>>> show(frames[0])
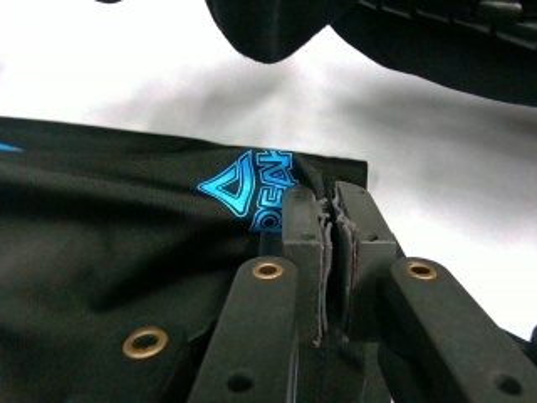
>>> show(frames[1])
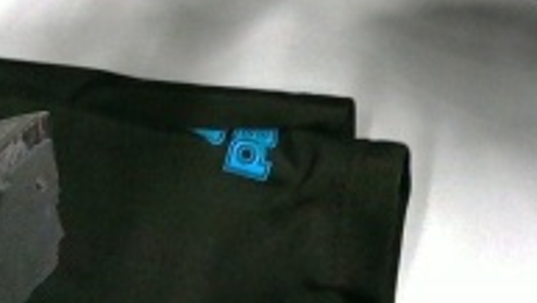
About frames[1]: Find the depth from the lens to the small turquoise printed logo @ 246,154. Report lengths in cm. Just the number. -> 17.6
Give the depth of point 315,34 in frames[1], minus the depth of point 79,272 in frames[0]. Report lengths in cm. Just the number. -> 7.7
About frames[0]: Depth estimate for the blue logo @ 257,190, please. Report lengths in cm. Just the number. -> 14.9
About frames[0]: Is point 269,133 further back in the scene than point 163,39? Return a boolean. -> False
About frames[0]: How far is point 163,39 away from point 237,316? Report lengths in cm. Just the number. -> 20.2
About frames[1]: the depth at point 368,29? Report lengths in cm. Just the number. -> 21.5
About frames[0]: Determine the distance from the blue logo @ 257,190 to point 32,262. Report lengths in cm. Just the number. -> 8.7
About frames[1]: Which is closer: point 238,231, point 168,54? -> point 238,231
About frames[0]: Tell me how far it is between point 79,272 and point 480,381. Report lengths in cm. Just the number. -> 13.1
